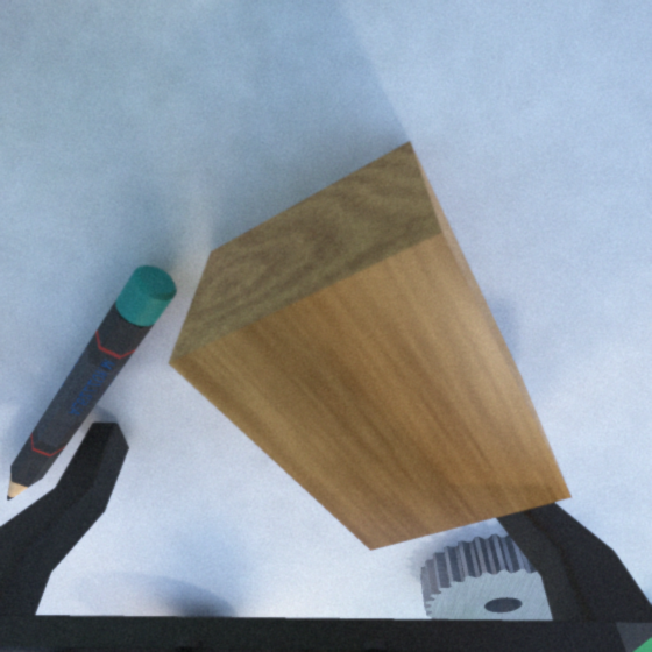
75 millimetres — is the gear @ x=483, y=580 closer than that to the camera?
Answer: no
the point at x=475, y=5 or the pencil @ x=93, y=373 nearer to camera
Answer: the point at x=475, y=5
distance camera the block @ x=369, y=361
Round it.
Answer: Close to 7 centimetres.
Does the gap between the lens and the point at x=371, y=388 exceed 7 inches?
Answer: no
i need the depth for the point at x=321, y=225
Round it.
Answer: Depth: 8 centimetres.
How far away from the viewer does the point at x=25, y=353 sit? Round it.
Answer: Roughly 12 centimetres from the viewpoint.
